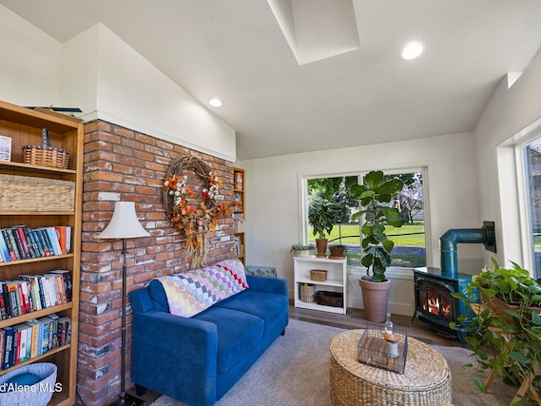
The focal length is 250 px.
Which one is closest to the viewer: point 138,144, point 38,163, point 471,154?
point 38,163

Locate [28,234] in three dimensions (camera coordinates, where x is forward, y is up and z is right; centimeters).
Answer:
(166, -21, -163)

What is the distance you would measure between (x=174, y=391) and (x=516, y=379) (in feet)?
8.58

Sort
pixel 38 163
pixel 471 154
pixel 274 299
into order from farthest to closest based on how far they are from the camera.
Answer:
pixel 471 154, pixel 274 299, pixel 38 163

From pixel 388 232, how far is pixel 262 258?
209 centimetres

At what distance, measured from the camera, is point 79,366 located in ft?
6.03

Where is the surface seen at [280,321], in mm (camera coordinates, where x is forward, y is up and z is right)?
(2639, -1259, 110)

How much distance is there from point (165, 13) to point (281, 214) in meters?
3.11

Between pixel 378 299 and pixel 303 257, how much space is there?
1139mm

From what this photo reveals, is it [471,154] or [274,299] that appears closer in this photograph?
[274,299]

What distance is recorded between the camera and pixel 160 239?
2.37 meters

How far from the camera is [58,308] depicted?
5.68 ft

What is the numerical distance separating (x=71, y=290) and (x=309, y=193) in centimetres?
334

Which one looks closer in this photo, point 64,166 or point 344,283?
point 64,166

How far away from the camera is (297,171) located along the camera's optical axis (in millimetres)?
4235

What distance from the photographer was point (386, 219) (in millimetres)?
3135

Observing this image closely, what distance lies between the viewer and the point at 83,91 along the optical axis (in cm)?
195

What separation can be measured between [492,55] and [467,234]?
182 centimetres

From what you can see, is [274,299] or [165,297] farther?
[274,299]

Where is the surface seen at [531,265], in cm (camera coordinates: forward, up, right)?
(233, -58, 241)

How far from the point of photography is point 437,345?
264 cm

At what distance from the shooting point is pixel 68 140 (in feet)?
6.52

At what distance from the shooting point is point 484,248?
302 cm
